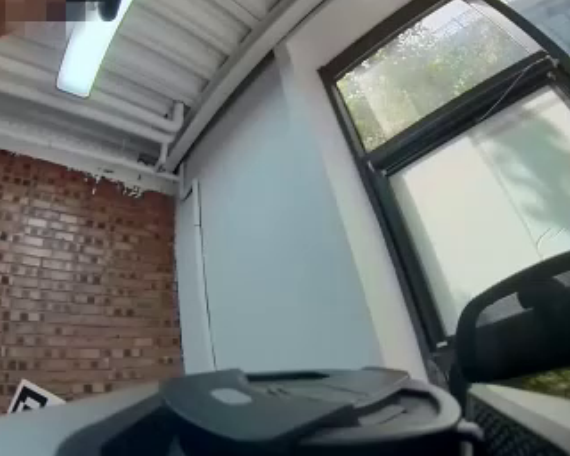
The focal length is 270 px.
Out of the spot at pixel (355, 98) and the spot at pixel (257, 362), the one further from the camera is the spot at pixel (355, 98).
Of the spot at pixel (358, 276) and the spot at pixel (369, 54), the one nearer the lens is the spot at pixel (358, 276).
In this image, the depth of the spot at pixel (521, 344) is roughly 303 millimeters.
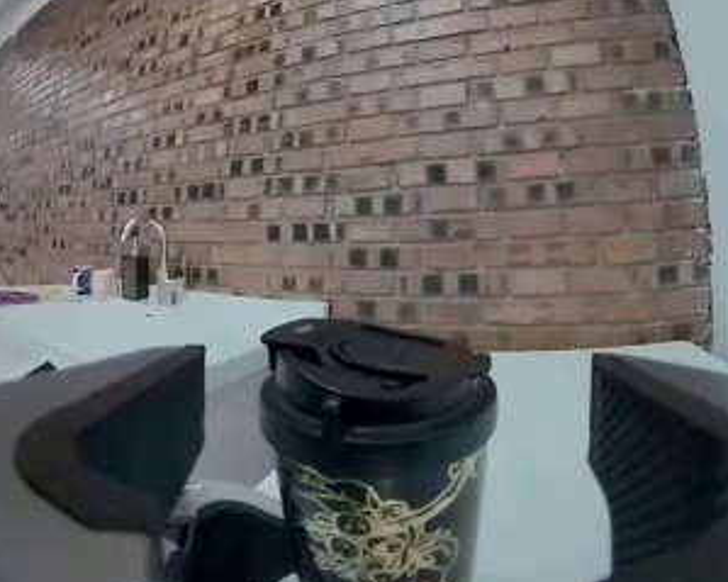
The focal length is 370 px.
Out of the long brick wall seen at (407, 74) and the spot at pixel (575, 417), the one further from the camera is the long brick wall seen at (407, 74).
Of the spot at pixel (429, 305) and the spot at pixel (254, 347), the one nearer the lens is the spot at pixel (254, 347).
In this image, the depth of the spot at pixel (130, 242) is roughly 1167 millimeters.
